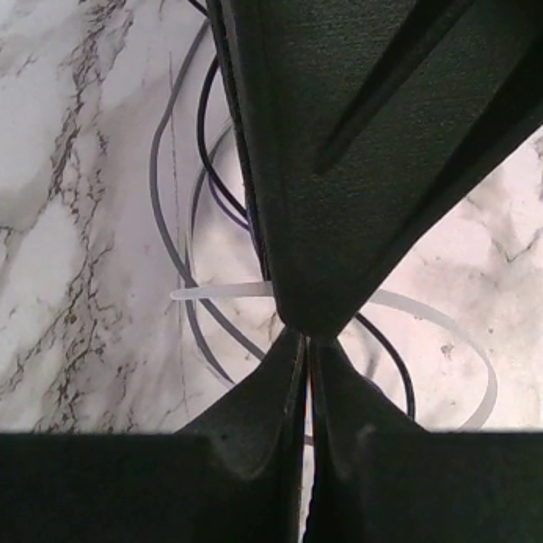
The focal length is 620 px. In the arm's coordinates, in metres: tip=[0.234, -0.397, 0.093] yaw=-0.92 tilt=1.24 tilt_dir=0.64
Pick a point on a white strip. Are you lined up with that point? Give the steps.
White strip: at (388, 300)
Where the gripper would land, going straight down: (291, 330)
Error right in the image ≈ 0.038 m
Error up in the image ≈ 0.033 m
Image right, in the arm's axes = (cos(yaw), sin(yaw)) = (cos(-0.92), sin(-0.92)) = (0.606, -0.796)
Image up, in the arm's axes = (-sin(yaw), cos(yaw)) = (0.796, 0.606)
Move = error right × image right + error up × image up = 0.038 × (0.606, -0.796) + 0.033 × (0.796, 0.606) = (0.049, -0.010) m
New position = tip + move = (0.234, -0.397) + (0.049, -0.010) = (0.283, -0.407) m
Distance to move = √(0.049² + (-0.010)²) = 0.050 m
Lined up (within 0.02 m)? 0.050 ≥ 0.02, so no
